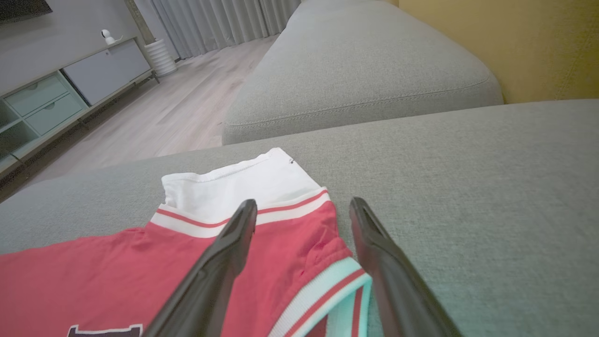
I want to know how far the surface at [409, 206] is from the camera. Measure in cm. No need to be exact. The surface at [409, 206] sits about 17 cm away.
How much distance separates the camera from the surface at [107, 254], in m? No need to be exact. The depth is 0.20 m.
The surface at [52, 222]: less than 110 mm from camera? No
